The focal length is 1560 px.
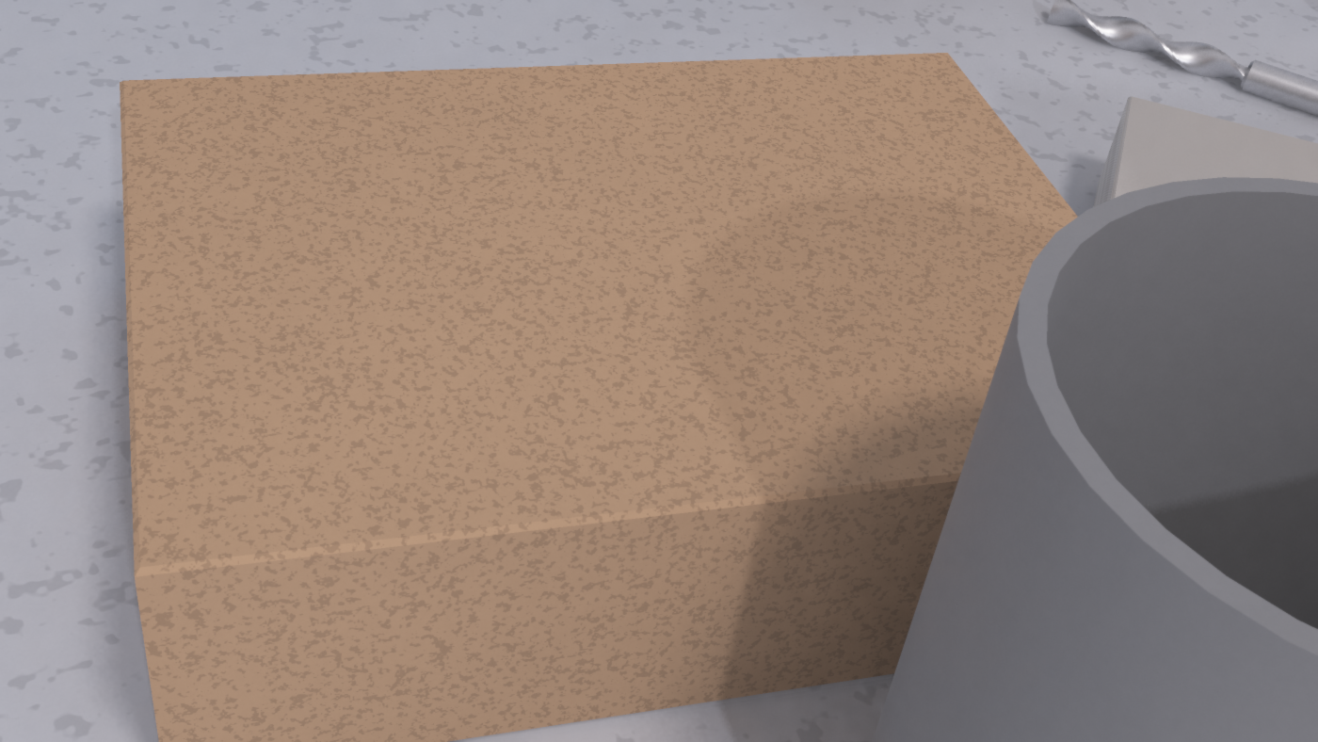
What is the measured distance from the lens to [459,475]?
0.710 ft

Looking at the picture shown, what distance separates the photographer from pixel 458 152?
278 millimetres

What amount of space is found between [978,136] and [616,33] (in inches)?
5.51

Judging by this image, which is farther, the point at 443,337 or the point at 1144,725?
the point at 443,337

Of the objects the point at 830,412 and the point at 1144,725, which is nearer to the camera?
the point at 1144,725

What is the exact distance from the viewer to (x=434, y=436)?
222 millimetres

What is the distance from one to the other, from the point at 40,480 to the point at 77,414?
17 mm

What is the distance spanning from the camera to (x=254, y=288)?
243 mm

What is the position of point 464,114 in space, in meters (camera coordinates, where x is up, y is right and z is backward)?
(0.047, -0.036, -0.288)

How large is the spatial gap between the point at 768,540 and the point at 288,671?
0.070 metres

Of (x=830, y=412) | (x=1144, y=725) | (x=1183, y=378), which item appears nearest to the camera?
(x=1144, y=725)

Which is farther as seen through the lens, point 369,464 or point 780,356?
point 780,356

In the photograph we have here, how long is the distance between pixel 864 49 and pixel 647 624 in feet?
0.776

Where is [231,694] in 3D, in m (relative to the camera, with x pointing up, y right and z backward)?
(-0.045, -0.059, -0.217)

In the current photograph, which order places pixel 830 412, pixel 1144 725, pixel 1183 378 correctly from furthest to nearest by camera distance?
pixel 830 412 > pixel 1183 378 > pixel 1144 725

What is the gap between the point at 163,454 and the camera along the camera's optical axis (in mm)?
213

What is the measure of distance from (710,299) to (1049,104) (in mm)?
194

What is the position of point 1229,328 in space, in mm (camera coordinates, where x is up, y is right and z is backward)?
(5, 72, -198)

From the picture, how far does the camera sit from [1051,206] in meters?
0.287

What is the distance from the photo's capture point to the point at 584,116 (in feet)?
0.960

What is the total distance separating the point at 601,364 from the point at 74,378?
112 millimetres

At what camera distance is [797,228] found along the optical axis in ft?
0.894

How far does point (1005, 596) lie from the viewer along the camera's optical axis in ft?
0.519
